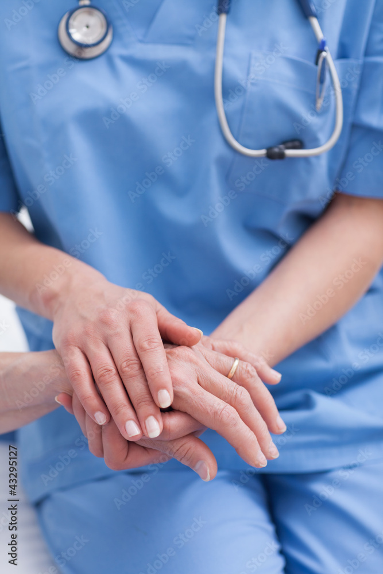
Find the depth of the chest pocket at pixel x=285, y=120.
[1] 26.5 inches [2] 12.9 inches

[1]

Let me know the depth of pixel x=155, y=64.
[1] 15.1 inches [2] 26.0 inches

[2]

What's the range from the camera to pixel x=223, y=243?
[1] 43.7 inches [2] 27.1 inches [3] 70.6 inches

[2]

Depth estimate for pixel x=360, y=429, please.
[1] 150.9 inches [2] 84.4 inches [3] 47.3 inches [4] 26.4 inches

[4]

Depth estimate for pixel x=269, y=69, please.
[1] 84.6 inches [2] 46.9 inches [3] 26.0 inches [4] 14.4 inches

[3]

